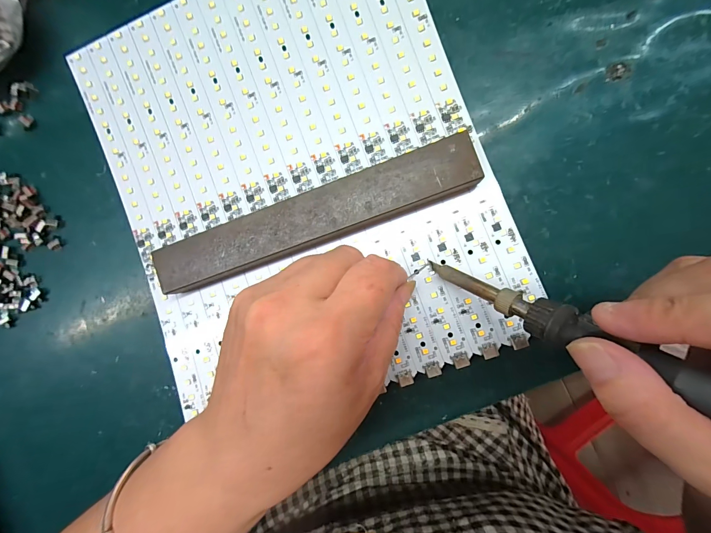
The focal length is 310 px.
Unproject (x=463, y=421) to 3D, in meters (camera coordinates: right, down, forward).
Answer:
(0.098, 0.141, 0.284)

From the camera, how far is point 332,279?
131 mm

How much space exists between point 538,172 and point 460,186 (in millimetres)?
57

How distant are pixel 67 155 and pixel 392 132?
9.26 inches

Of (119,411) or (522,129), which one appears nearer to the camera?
(522,129)

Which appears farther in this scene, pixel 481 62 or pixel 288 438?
pixel 481 62

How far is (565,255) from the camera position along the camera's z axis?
19.5 centimetres

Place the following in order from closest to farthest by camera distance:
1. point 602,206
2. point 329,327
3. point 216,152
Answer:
1. point 329,327
2. point 602,206
3. point 216,152

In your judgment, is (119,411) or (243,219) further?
(119,411)

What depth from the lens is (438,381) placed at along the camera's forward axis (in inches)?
8.02

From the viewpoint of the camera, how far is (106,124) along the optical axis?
224mm

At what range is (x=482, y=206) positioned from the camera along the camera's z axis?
0.631 feet

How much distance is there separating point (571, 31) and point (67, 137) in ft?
1.134

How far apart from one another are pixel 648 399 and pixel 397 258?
12.7 cm

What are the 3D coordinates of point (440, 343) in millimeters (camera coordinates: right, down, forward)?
(51, 47, 188)

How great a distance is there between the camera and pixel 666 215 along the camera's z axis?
18.9cm

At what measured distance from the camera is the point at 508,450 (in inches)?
10.70

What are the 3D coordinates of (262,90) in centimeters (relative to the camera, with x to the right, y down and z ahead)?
(-6.2, -11.8, 21.0)

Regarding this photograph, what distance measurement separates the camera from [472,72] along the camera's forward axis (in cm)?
19.6

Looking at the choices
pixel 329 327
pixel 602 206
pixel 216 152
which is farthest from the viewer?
pixel 216 152

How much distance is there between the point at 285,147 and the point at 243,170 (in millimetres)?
33

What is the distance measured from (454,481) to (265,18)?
0.364 meters

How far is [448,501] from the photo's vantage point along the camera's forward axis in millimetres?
190
